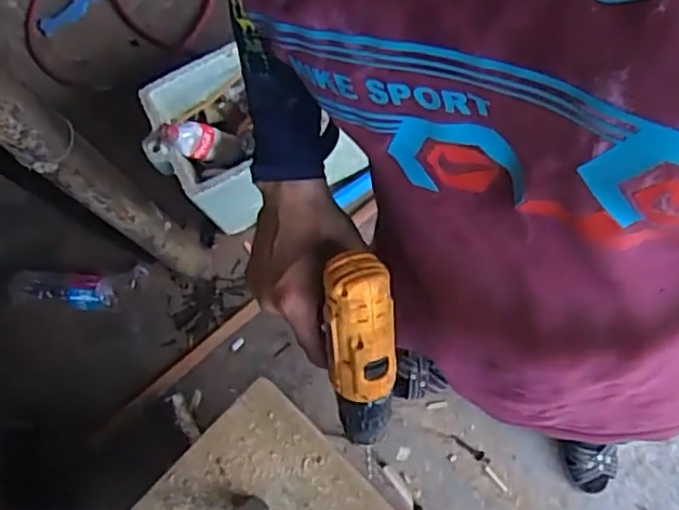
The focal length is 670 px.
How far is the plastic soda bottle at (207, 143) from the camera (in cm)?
120.8
